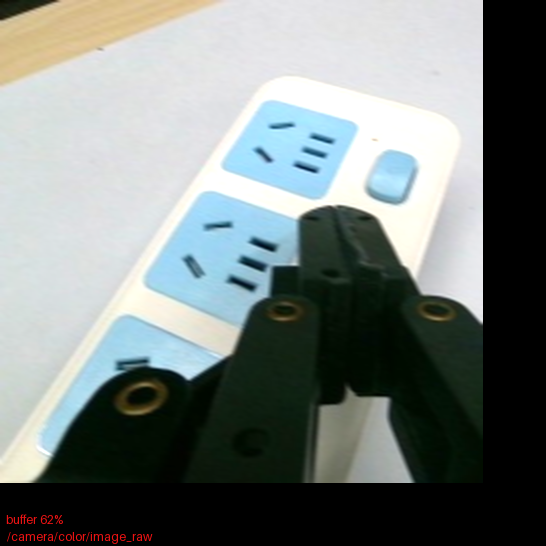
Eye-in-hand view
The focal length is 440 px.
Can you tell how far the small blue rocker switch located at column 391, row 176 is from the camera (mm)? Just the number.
127

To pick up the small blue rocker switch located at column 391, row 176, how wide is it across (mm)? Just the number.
11

